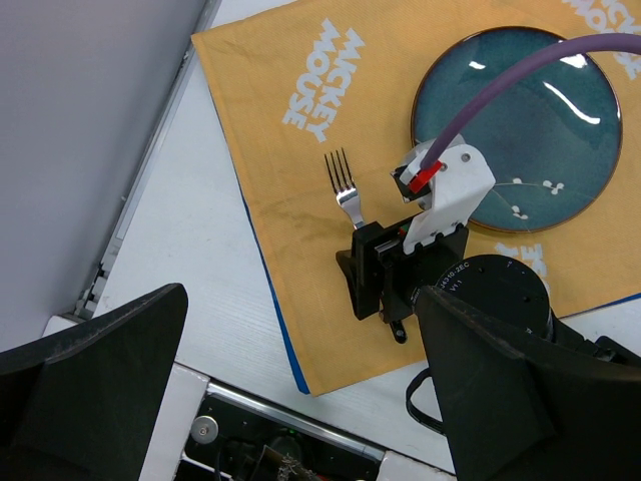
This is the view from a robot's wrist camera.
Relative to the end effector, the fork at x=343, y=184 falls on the right.
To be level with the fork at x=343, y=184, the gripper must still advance 23.6 cm.
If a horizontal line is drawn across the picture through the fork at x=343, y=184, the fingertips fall below it.
